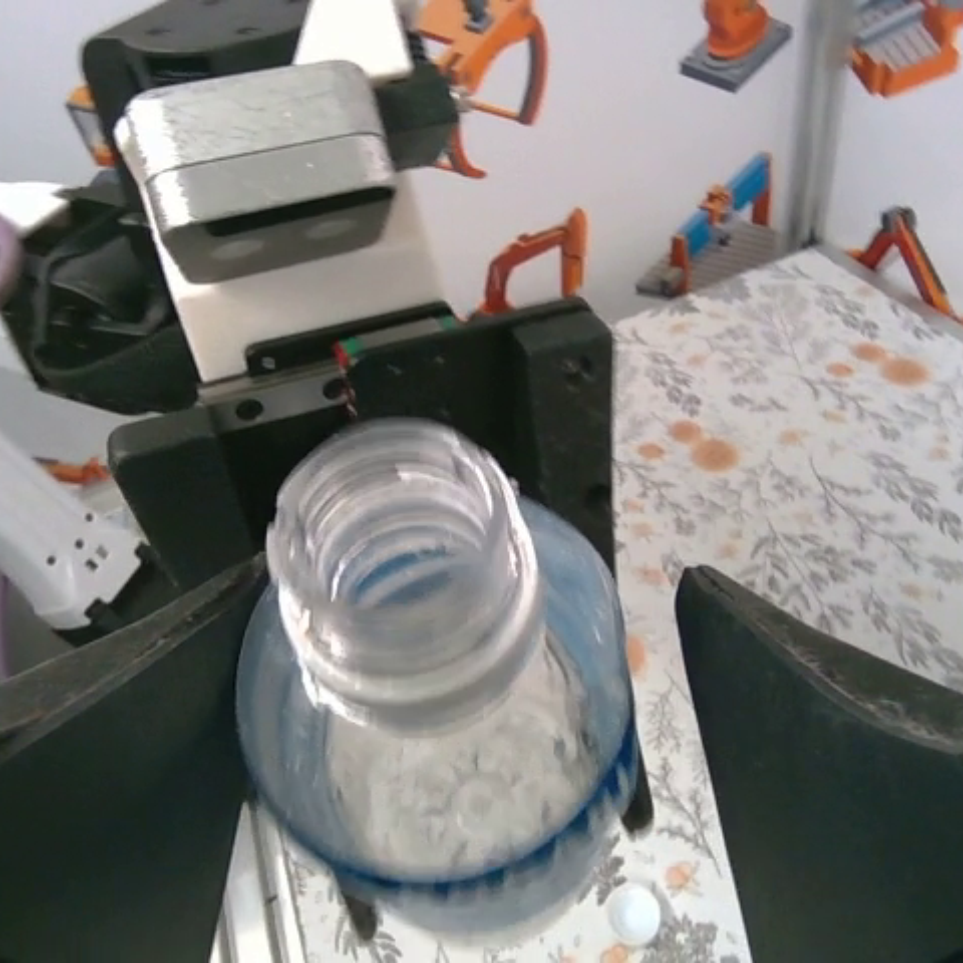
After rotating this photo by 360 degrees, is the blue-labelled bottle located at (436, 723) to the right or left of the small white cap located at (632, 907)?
left

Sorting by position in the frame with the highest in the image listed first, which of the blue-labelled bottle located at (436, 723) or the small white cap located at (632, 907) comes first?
the blue-labelled bottle

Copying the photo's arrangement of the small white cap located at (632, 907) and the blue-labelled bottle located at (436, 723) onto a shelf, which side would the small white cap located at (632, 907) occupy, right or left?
right

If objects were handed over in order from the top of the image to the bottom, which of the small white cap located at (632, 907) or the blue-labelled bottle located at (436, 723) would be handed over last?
the small white cap

